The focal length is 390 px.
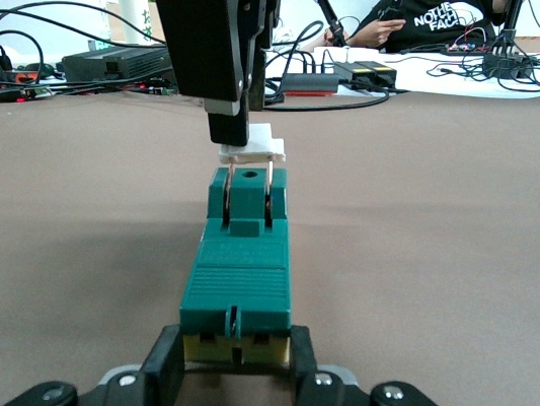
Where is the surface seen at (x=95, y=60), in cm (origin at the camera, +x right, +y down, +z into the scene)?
(-30.5, -24.8, 69.0)

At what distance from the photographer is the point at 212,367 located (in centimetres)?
15.5

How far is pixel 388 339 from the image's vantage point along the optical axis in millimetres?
171

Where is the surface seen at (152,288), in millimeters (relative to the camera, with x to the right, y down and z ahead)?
(-62, 45, 204)

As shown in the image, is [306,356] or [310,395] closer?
[310,395]

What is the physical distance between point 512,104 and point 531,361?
51.0cm

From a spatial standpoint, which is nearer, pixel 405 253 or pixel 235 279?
pixel 235 279

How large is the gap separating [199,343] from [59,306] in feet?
0.29

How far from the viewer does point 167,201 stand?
296 mm

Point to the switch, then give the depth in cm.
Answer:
(240,271), 16.4 cm

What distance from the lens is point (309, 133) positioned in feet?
1.46

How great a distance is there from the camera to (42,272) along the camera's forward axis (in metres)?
0.22

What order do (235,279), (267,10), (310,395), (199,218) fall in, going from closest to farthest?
(310,395) < (235,279) < (267,10) < (199,218)

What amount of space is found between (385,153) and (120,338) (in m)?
0.30

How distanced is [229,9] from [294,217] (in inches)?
5.72

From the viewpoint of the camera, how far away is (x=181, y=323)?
0.15 m

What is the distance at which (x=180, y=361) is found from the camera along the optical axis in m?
0.15

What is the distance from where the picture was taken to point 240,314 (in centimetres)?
14.4
